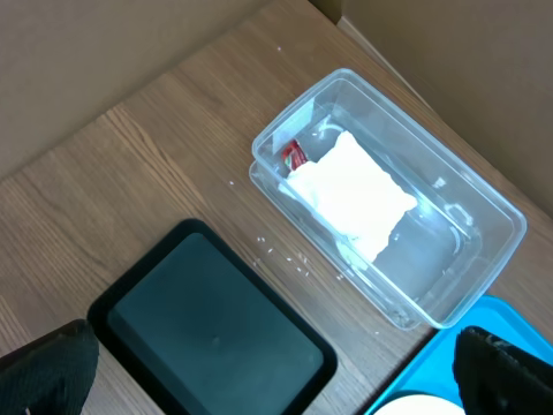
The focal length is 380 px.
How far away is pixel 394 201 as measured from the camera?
0.54 meters

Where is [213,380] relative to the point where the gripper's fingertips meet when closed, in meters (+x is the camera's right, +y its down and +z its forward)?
(-0.078, 0.183, 0.371)

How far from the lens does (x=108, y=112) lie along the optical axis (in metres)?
0.58

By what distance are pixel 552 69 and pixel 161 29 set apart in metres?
0.51

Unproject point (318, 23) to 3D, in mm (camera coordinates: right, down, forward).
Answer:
(75, -326, 662)

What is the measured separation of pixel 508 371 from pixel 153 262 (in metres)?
0.48

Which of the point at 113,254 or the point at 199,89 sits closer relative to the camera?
the point at 113,254

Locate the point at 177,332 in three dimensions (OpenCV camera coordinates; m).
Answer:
(-0.127, 0.161, 0.482)

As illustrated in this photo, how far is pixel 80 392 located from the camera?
88 millimetres

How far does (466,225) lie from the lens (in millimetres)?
533

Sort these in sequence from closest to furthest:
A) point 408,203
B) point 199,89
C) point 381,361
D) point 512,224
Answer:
point 512,224, point 381,361, point 408,203, point 199,89

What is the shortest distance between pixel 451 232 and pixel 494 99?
197 mm

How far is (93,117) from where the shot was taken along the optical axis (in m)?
0.57

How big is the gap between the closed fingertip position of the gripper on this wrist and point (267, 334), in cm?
41.4

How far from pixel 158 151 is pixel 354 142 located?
0.29m

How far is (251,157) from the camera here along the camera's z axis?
57.0 centimetres

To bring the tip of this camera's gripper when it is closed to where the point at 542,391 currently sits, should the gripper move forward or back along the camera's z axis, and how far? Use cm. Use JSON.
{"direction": "back", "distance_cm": 3.0}

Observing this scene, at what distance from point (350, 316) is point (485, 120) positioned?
0.36 meters

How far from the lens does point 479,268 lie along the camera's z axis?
472mm

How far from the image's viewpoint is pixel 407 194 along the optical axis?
21.84 inches

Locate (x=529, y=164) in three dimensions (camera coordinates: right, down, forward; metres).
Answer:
(0.374, -0.064, 0.546)

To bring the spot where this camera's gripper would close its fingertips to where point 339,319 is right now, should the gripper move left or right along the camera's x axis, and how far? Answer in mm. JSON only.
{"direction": "right", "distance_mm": 85}

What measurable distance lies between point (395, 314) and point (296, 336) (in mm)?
138

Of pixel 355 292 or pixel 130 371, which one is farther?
pixel 355 292

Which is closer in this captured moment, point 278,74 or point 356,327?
point 356,327

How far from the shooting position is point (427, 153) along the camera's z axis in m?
0.50

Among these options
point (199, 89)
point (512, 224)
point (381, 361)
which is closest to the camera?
point (512, 224)
